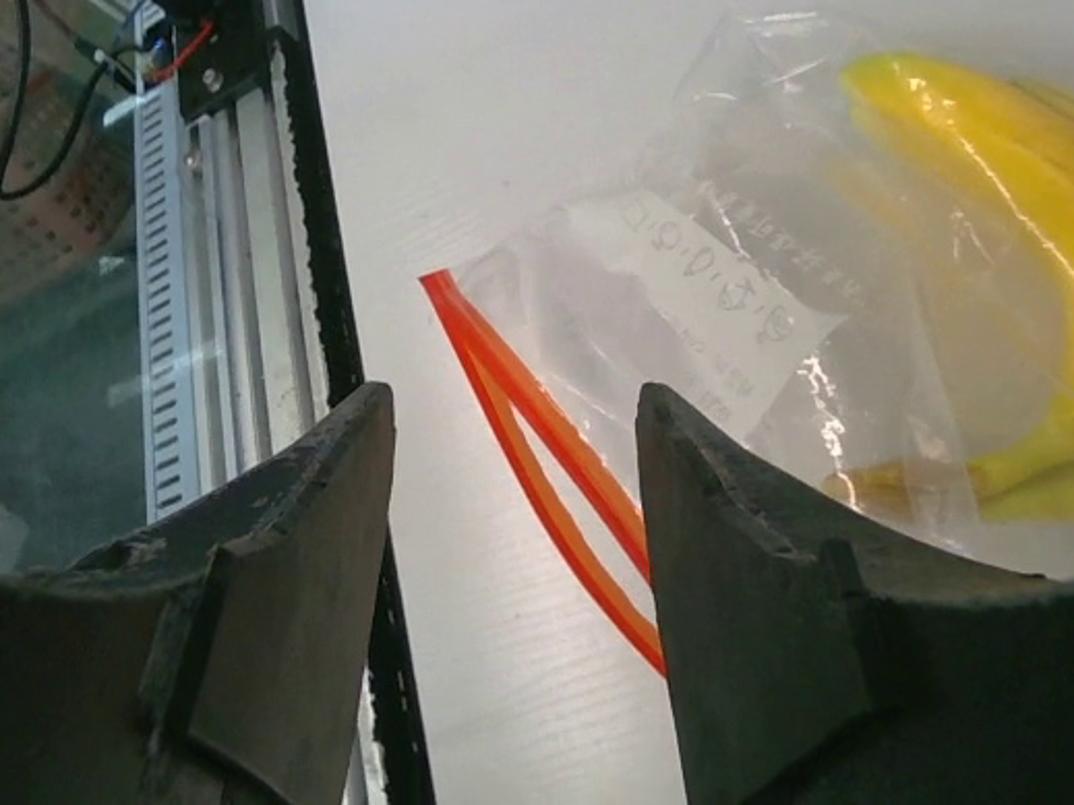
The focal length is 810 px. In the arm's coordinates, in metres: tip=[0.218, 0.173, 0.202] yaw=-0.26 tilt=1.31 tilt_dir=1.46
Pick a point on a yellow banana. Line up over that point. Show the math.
Yellow banana: at (1029, 164)
Where the gripper would land: (749, 514)
Error right in the picture: about 0.106 m
Error up in the picture: about 0.087 m
Picture right, in the arm's axes = (cos(yaw), sin(yaw)) = (cos(-0.26), sin(-0.26)) = (0.966, -0.257)
Picture up, in the arm's axes = (-sin(yaw), cos(yaw)) = (0.257, 0.966)
Move = error right * picture right + error up * picture up = 0.106 * (0.966, -0.257) + 0.087 * (0.257, 0.966) = (0.125, 0.057) m
Goal = tip + move = (0.218, 0.173) + (0.125, 0.057) = (0.343, 0.230) m
Length of the move = sqrt(0.125^2 + 0.057^2) = 0.137 m
Lined up to begin with (within 0.02 m)? 0.137 >= 0.02, so no
